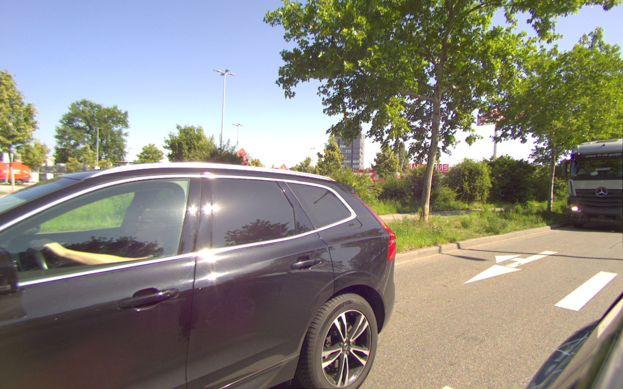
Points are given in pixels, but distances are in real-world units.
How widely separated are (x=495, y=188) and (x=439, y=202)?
977cm

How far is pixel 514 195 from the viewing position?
33.6 metres

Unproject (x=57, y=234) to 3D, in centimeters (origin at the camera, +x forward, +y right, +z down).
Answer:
(257, -200, 34)

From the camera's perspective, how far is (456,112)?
12.0 m

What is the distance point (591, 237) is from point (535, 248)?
4.27 m

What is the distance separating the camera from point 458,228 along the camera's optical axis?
36.4ft

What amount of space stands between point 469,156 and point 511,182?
10.0 m

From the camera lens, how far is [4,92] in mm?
15011

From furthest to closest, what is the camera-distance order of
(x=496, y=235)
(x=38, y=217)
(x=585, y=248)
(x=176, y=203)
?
(x=496, y=235) → (x=585, y=248) → (x=176, y=203) → (x=38, y=217)

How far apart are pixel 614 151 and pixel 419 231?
35.7 feet

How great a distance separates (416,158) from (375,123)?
6.08m

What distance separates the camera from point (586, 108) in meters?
19.5

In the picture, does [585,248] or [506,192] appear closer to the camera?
[585,248]

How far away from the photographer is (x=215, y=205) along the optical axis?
1.91 meters

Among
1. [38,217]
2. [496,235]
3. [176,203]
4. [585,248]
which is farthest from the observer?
[496,235]

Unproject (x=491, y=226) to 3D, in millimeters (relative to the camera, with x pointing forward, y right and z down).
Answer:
(10922, 6226, 1176)

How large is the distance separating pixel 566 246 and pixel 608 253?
1003 millimetres

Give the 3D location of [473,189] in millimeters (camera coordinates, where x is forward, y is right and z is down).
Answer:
(27674, 14302, -105)

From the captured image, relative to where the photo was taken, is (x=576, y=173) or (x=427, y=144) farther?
(x=576, y=173)

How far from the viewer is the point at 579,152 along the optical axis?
47.0ft

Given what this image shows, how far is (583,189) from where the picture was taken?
14.0m

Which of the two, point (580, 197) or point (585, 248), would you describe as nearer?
point (585, 248)

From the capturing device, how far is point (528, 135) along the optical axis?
74.5ft
